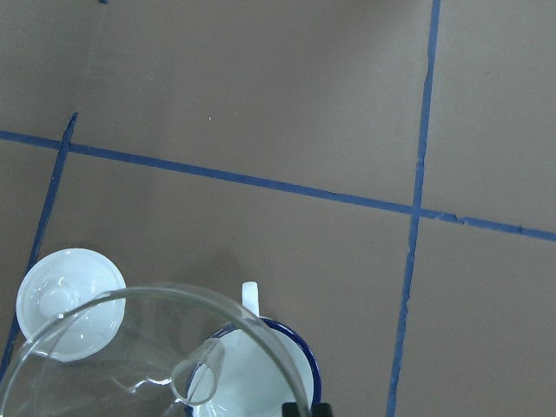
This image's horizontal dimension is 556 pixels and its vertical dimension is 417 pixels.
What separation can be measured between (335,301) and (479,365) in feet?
0.569

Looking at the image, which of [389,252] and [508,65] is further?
[508,65]

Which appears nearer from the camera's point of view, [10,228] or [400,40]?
[10,228]

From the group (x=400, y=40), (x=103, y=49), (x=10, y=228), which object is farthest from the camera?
(x=400, y=40)

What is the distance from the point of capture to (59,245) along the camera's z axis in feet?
1.393

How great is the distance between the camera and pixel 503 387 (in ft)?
1.441

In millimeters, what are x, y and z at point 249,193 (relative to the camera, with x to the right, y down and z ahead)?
(-31, -19, 448)

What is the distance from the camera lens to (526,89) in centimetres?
49.2

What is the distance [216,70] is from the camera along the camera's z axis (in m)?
0.466

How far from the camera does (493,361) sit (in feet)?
1.451

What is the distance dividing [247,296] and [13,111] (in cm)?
33.1

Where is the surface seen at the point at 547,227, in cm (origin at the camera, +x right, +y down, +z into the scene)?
(31.4, 2.0, 46.8)

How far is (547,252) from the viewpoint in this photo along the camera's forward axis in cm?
46.4

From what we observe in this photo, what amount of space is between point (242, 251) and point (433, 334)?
22.8cm

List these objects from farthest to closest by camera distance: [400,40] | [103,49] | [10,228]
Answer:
[400,40], [103,49], [10,228]

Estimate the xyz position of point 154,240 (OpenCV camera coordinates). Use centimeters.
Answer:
(-13.3, 3.2, 43.2)

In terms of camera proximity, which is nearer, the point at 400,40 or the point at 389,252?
the point at 389,252

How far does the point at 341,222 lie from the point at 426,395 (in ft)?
0.674

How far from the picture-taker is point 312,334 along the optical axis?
43.0 cm

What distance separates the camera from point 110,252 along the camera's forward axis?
1.401 feet

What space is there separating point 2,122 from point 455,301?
536mm

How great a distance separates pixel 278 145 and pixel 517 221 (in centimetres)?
29.0

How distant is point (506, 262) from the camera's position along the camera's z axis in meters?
0.459
